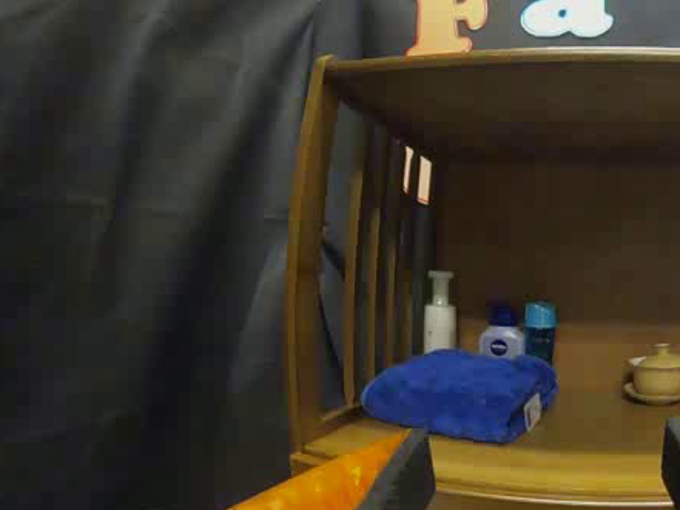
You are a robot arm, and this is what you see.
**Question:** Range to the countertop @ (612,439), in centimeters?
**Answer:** ~45.6 centimeters

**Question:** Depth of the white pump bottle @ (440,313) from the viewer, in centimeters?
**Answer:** ~74.8 centimeters

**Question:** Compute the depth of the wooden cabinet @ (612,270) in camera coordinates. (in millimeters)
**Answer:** ~677 millimeters

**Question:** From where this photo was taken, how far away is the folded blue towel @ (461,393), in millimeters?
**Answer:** ~505 millimeters

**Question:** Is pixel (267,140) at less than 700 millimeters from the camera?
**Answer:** no

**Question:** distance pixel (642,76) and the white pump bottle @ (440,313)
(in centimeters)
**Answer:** ~48.7 centimeters

